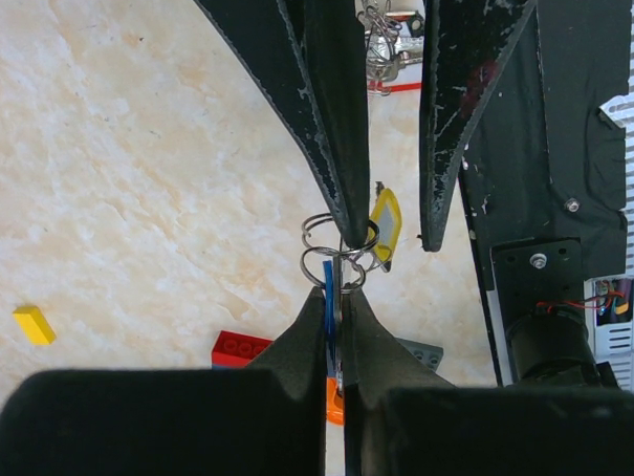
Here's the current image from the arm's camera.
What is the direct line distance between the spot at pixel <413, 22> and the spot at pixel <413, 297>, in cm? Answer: About 23.9 centimetres.
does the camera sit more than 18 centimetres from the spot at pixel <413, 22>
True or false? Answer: True.
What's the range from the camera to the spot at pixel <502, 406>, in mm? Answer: About 32 millimetres.
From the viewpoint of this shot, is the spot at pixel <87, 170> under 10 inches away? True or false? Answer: False.
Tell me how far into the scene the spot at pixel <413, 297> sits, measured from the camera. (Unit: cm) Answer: About 42.6 centimetres.
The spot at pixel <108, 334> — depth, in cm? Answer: About 53.8 centimetres.
